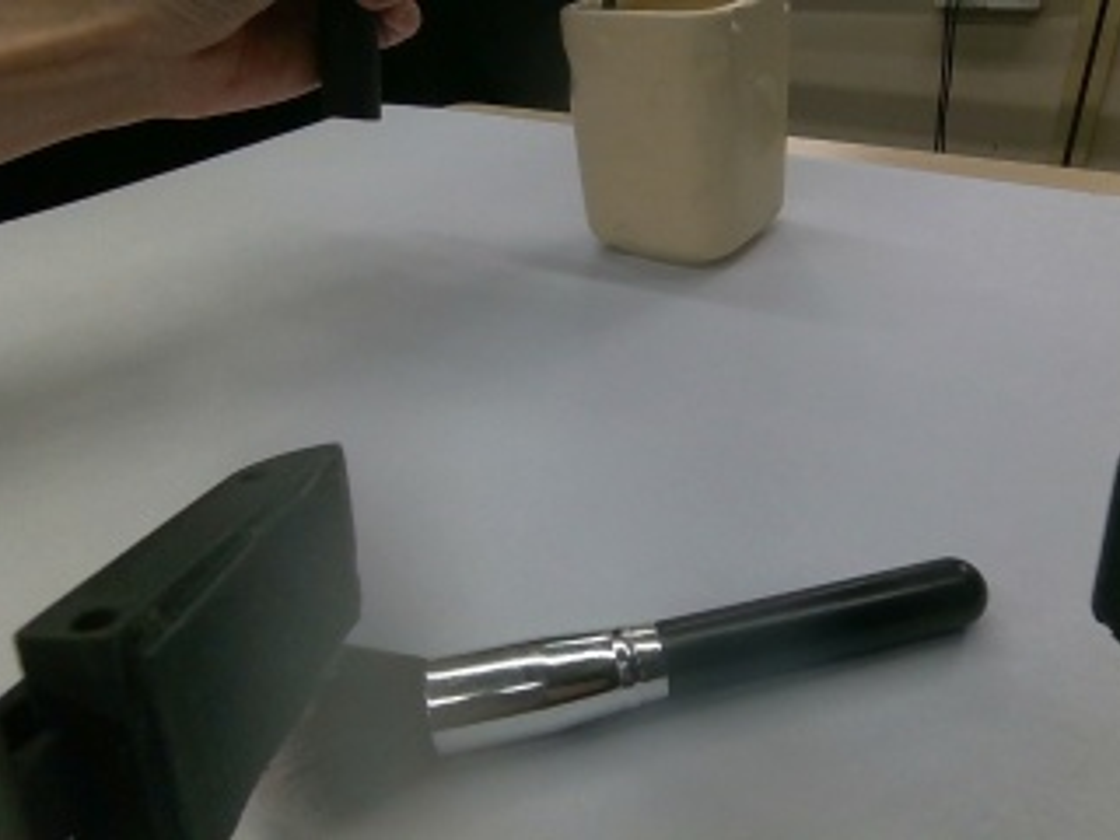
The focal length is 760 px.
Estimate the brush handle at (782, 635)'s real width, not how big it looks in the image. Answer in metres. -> About 0.015 m.
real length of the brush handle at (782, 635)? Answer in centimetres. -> It comes to about 7.6 cm.
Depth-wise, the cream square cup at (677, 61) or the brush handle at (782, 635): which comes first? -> The brush handle, by the look of it.
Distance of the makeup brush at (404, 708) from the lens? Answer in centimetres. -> Somewhere near 17.9 cm.
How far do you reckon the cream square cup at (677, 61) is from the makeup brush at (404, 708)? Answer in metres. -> Best guess: 0.251 m.
